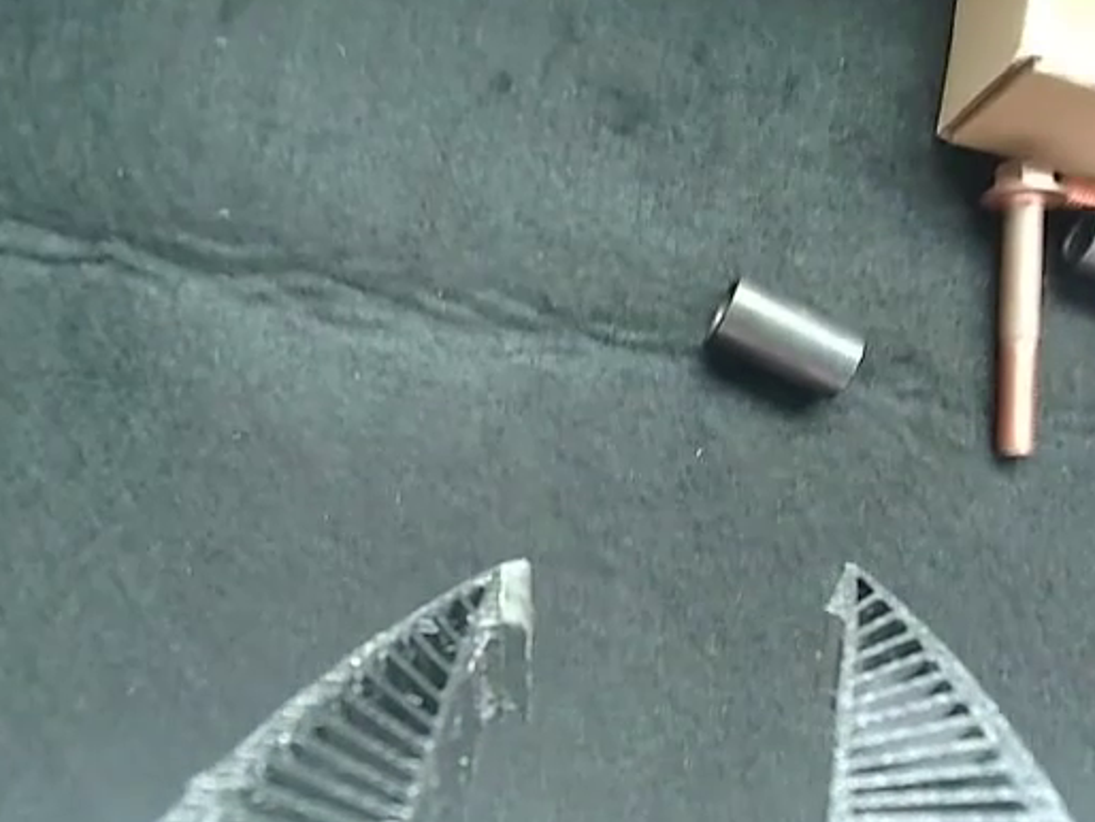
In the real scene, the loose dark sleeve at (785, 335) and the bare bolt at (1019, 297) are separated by 6.5 cm, point to point.
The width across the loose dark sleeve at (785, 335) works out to 1.6 cm.
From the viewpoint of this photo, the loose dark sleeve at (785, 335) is 22.1 cm away.
